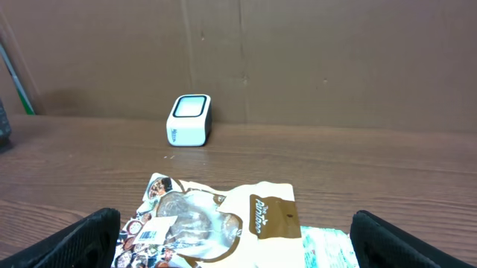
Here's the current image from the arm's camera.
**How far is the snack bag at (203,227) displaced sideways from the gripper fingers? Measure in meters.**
For the snack bag at (203,227): 0.044 m to the left.

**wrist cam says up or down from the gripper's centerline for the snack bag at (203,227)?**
Down, in its own frame.

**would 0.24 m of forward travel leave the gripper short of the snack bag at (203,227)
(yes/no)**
No.

